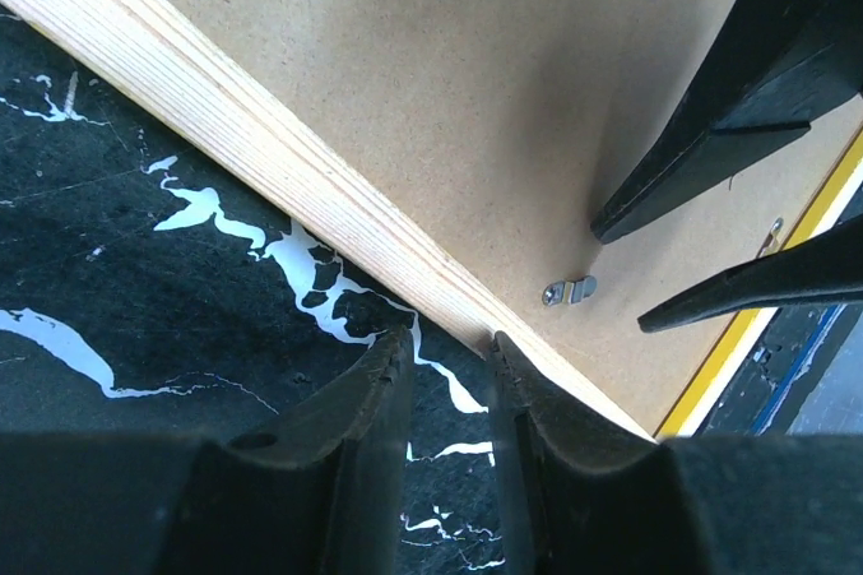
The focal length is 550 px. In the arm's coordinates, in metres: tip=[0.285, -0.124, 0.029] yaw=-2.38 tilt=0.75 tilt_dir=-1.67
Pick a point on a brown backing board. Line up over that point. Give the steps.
Brown backing board: pixel (486, 78)
Going straight down, the gripper lands at: (446, 339)
Error right in the image ≈ 0.013 m
Error up in the image ≈ 0.066 m
Image right, in the arm's axes = (cos(yaw), sin(yaw)) = (cos(-2.38), sin(-2.38)) = (-0.724, -0.690)
Image up, in the arm's axes = (-sin(yaw), cos(yaw)) = (0.690, -0.724)
Move = error right * image right + error up * image up = 0.013 * (-0.724, -0.690) + 0.066 * (0.690, -0.724) = (0.036, -0.057) m
New position = tip + move = (0.285, -0.124) + (0.036, -0.057) = (0.321, -0.181) m
Distance to move = sqrt(0.036^2 + (-0.057)^2) = 0.067 m
Already lined up (within 0.02 m)? 0.067 >= 0.02, so no
